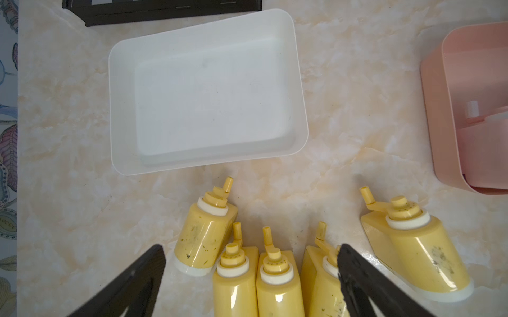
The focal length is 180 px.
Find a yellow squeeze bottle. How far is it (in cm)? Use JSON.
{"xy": [413, 247], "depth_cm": 16.1}
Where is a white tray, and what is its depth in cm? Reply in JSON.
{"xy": [207, 102], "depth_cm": 27.6}
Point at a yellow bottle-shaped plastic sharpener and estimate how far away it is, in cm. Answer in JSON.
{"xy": [205, 233], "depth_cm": 18.0}
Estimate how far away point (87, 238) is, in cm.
28.3
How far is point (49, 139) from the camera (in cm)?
30.6
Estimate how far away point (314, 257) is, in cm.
20.9
